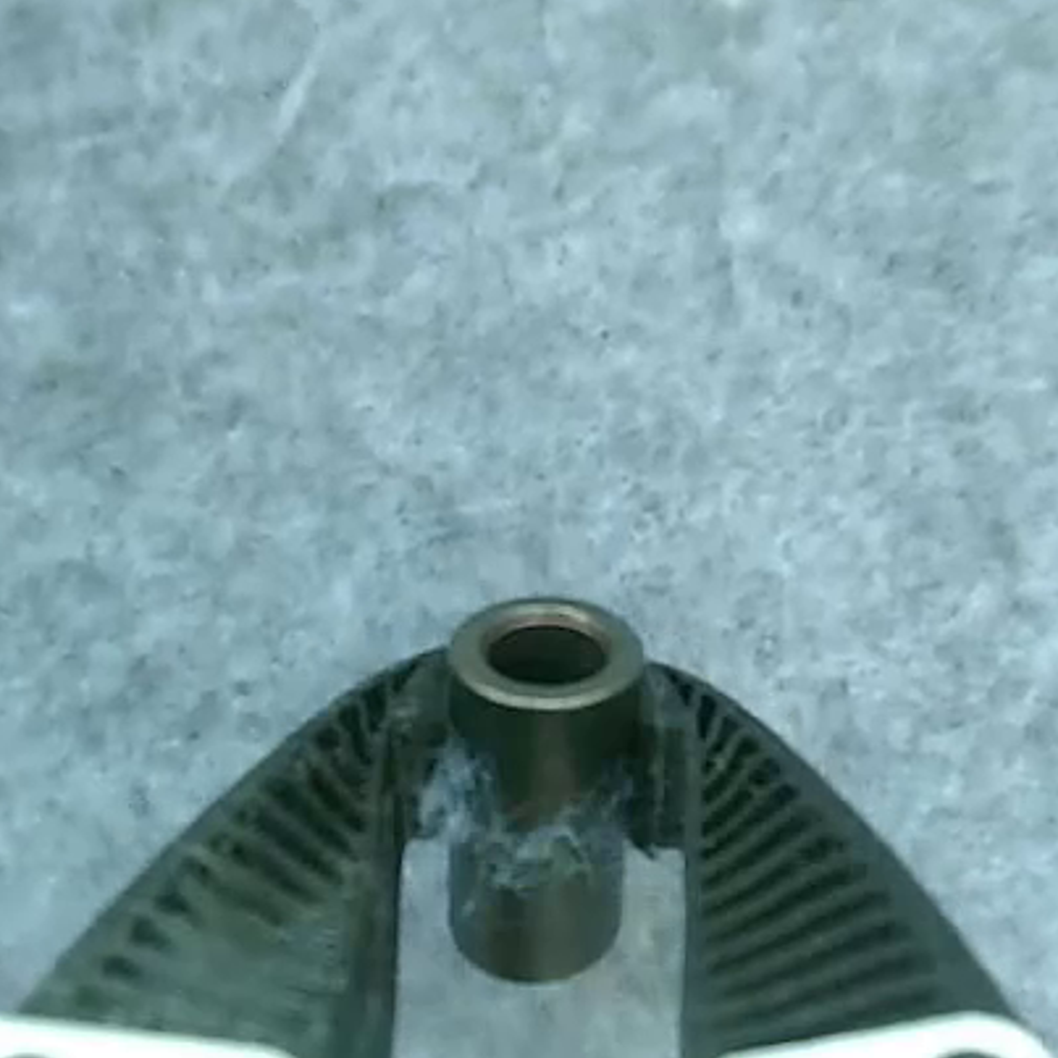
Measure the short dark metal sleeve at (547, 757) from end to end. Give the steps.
True size ≈ 3.9 cm
Edges: (547, 599), (547, 980)
Size in the image = 980 - 599 = 381 px
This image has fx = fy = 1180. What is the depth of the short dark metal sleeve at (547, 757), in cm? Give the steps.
Depth = focal length · true size / size in the image = 1180 · 3.9 / 381 = 12.1 cm
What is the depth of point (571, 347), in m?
0.143
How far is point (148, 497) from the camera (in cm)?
14.9
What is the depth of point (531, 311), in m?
0.144
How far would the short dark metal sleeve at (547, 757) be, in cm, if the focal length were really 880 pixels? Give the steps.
Depth = focal length · true size / size in the image = 880 · 3.9 / 381 = 9.0 cm
